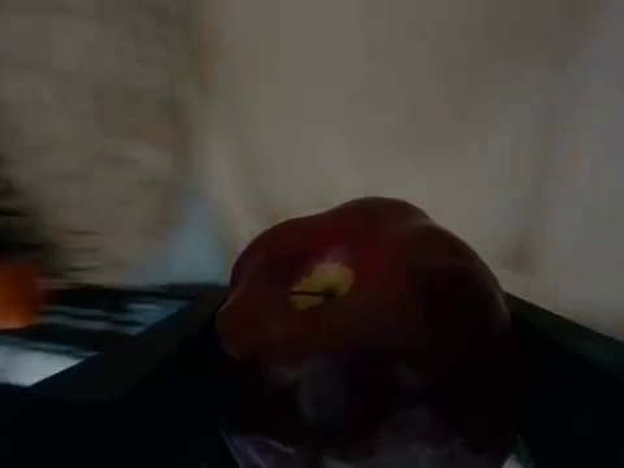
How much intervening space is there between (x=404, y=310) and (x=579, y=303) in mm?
171

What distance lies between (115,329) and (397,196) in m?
0.221

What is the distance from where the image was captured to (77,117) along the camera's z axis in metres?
0.194

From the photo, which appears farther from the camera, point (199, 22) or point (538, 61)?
point (199, 22)

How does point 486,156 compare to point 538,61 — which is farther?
point 486,156

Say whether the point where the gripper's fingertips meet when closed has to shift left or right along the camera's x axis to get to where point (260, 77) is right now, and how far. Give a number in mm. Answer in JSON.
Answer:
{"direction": "left", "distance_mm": 34}

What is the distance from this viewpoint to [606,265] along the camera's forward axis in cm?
17.9

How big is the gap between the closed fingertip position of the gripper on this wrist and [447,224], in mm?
96

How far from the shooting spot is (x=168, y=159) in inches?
7.79

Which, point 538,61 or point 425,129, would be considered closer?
point 538,61

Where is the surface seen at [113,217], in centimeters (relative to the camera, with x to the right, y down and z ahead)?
(-10.8, -0.9, 23.2)

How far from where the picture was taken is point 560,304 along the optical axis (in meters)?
0.199

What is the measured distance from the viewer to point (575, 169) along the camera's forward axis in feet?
0.516

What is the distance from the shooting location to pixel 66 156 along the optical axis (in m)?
0.212

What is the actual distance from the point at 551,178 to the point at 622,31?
0.054m

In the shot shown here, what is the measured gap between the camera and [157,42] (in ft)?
0.535

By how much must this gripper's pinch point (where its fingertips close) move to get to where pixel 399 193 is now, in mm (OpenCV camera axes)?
(25, -38, 77)

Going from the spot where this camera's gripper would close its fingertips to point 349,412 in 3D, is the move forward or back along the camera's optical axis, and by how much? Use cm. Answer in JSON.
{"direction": "back", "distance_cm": 4.3}

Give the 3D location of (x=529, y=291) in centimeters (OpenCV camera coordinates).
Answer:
(10.6, 2.8, 19.9)

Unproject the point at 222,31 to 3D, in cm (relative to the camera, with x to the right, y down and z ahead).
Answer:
(-3.4, -7.7, 16.2)

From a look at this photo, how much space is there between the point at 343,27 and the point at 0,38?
5.70 inches

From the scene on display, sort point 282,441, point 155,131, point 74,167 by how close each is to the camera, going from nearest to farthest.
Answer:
point 282,441
point 155,131
point 74,167

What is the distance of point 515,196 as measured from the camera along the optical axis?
17.1cm

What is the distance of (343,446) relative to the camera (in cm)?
6.7

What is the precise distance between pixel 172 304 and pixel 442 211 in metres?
0.177

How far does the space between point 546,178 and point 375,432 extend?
0.452 ft

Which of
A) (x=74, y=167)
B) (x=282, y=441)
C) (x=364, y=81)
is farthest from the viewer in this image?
(x=74, y=167)
